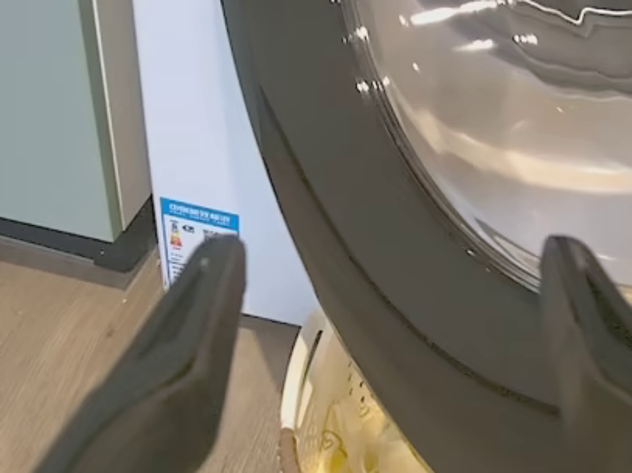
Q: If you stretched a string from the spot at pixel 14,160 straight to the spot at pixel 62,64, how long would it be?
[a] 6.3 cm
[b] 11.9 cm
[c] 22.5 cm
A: b
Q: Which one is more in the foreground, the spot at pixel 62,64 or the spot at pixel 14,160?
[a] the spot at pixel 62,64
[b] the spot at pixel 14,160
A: a
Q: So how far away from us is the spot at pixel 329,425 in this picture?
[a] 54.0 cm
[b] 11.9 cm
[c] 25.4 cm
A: a
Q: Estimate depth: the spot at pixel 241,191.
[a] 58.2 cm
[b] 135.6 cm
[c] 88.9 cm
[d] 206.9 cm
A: a
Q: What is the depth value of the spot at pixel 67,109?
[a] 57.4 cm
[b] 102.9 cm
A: a
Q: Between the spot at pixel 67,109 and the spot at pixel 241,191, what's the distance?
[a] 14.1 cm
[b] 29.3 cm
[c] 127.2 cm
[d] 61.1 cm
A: a
